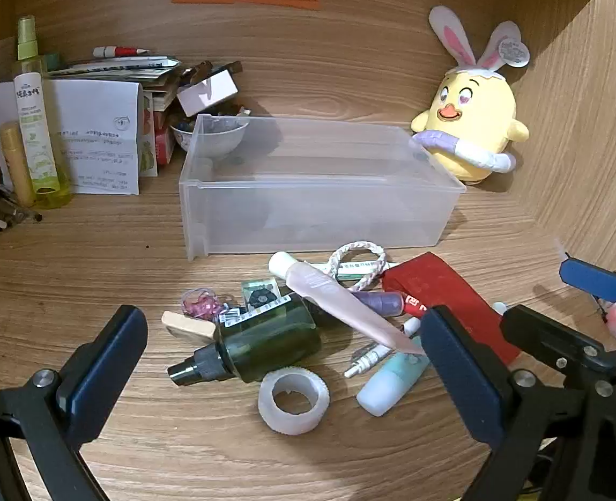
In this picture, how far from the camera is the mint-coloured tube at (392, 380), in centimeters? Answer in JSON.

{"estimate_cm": 19.7}

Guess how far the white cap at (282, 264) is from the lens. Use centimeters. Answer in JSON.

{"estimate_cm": 26.2}

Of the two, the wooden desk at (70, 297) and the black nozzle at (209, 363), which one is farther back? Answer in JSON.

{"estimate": "wooden desk"}

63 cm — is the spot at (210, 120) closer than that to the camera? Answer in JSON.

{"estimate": true}

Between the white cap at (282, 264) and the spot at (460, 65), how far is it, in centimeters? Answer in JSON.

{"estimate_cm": 44.6}

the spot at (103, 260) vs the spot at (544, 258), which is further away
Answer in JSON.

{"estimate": "spot at (544, 258)"}

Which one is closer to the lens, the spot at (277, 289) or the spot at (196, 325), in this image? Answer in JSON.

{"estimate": "spot at (196, 325)"}

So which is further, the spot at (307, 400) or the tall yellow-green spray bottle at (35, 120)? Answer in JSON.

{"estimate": "tall yellow-green spray bottle at (35, 120)"}

